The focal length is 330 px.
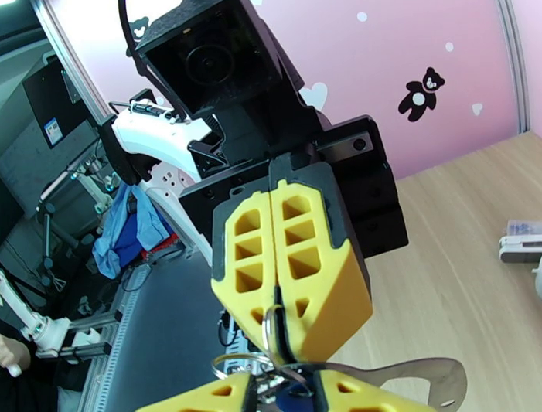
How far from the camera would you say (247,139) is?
159 mm

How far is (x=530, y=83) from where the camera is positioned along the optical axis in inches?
22.60

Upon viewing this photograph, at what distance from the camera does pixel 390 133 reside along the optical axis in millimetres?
742

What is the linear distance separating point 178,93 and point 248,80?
2.6 cm

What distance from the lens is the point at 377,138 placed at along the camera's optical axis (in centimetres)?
14.3

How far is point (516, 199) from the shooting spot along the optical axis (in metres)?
0.51

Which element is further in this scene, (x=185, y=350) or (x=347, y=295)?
(x=185, y=350)

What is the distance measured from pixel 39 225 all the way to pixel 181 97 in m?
3.06

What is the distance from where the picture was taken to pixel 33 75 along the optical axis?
0.60m

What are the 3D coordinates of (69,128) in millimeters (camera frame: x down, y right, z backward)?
(-233, -586, -784)

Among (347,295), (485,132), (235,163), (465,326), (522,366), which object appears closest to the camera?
(347,295)

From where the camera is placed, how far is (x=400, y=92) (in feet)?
2.24

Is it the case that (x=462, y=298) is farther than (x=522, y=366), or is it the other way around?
(x=462, y=298)

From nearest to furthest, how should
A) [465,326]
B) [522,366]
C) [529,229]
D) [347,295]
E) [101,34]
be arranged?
[347,295]
[522,366]
[465,326]
[529,229]
[101,34]

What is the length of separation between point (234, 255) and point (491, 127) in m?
0.87

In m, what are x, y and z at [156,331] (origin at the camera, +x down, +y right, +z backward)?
(0.286, -0.268, -0.680)

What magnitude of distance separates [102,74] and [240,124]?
2.256 ft

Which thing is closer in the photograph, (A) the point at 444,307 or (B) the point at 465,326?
(B) the point at 465,326

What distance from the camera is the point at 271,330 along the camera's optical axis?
0.09 meters

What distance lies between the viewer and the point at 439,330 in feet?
1.34

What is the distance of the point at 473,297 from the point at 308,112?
0.44 metres

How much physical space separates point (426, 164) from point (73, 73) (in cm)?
91.9

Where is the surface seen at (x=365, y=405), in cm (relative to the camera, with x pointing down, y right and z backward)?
(4.8, 2.3, -6.6)
